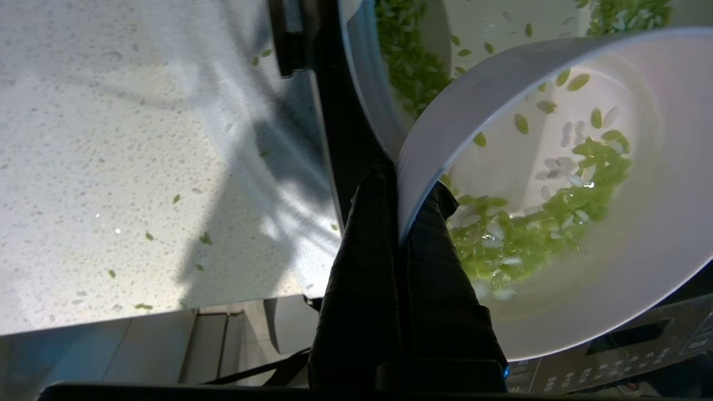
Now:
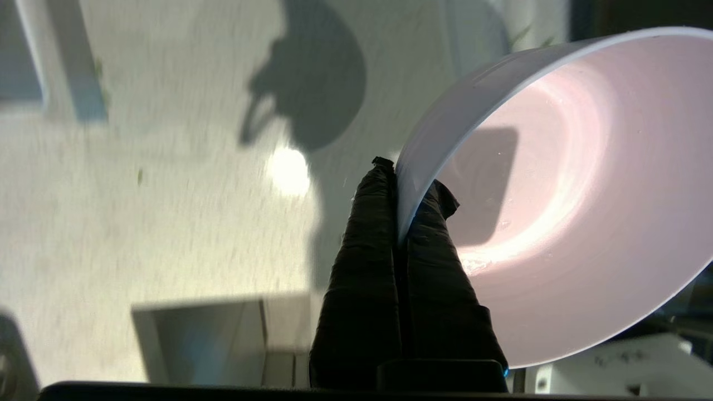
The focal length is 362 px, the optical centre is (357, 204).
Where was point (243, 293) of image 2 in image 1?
[13, 331]
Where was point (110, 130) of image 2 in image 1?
out of view
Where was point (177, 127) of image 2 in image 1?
out of view
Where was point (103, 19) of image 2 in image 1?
out of view
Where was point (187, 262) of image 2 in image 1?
out of view
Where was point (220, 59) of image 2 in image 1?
out of view
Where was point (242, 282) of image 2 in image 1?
[8, 321]
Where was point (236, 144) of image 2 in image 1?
out of view
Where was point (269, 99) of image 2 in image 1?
out of view
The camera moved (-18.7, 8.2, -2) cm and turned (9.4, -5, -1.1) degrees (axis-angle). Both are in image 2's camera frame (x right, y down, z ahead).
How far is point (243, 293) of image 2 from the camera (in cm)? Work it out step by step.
Match in image 1: (13, 331)
Lens distortion: small
Without the rotation = (13, 331) rotated by (-9.4, 5, 1.1) degrees = (45, 383)
Disparity in x = 45 - 243 = -198 px
Pixels from centre = 45 - 357 = -312 px
Depth = (focal length × move right - pixels from centre × move ahead) / disparity = (362 × (-18.7) - (-312) × (-2)) / (-198) = (-6769.4 - 624) / (-198) = -7393.4 / (-198) = 37.3 cm
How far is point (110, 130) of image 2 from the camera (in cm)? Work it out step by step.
Match in image 1: out of view, so can't triangulate
Estimated depth ≈ 30.6 cm
